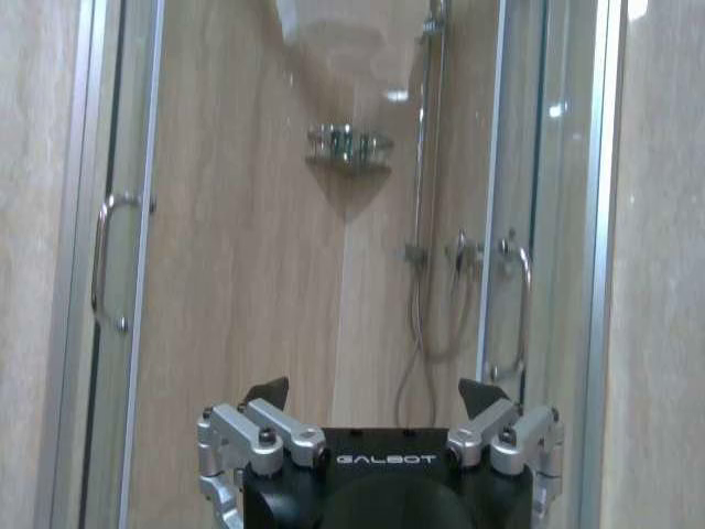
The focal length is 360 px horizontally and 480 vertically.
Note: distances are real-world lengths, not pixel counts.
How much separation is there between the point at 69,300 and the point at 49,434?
227 millimetres

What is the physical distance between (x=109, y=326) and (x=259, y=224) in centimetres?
66.4

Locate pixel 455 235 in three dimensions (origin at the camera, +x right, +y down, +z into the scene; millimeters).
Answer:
(298, -74, 1067)

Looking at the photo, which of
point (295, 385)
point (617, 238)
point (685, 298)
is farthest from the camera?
point (295, 385)

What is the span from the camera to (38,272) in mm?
811

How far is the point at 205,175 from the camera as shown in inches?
41.59

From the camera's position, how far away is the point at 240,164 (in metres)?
1.131

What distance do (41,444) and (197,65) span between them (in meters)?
0.807

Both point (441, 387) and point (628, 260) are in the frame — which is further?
point (441, 387)

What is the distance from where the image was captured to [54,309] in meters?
0.818

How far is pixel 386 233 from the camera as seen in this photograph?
1.278m

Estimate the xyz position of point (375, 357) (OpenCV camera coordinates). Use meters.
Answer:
(0.072, 0.233, 1.262)

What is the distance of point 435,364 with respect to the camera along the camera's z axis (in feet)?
3.539

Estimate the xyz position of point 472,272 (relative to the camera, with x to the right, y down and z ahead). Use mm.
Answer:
(332, 8, 1017)

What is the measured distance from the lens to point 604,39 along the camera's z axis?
0.767m

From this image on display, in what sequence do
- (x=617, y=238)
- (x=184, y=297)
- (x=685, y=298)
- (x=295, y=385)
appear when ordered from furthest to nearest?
(x=295, y=385) > (x=184, y=297) > (x=617, y=238) > (x=685, y=298)

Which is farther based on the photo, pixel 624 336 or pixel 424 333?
pixel 424 333

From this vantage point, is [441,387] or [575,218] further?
[441,387]

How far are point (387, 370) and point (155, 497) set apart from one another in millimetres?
728

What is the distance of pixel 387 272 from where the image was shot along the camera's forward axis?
49.37 inches

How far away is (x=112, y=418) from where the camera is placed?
0.537 meters

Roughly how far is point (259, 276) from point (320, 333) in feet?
0.985

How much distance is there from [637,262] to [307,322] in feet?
3.155
